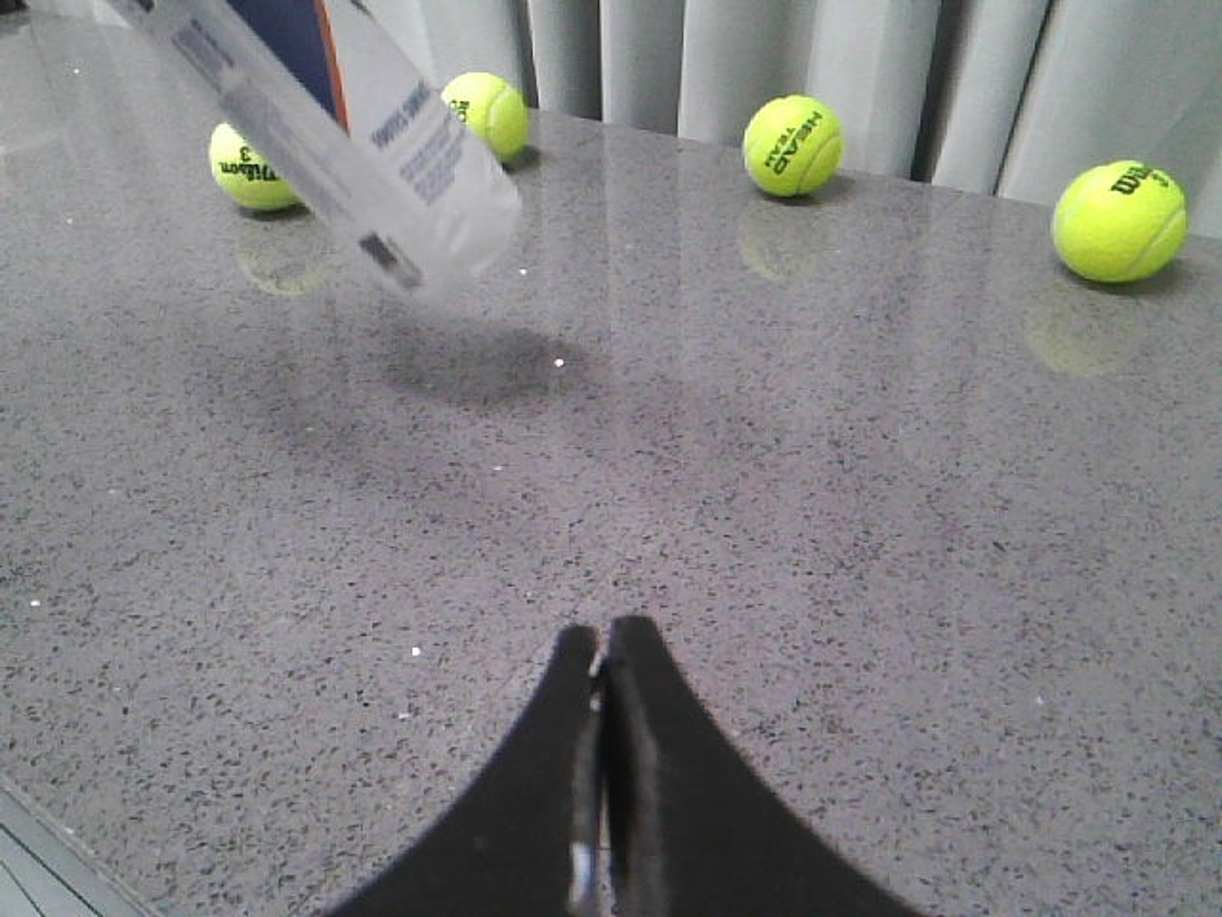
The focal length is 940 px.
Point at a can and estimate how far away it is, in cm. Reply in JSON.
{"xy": [365, 161], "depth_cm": 37.0}
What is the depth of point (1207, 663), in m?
0.33
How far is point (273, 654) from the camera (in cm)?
33.9
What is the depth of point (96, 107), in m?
0.88
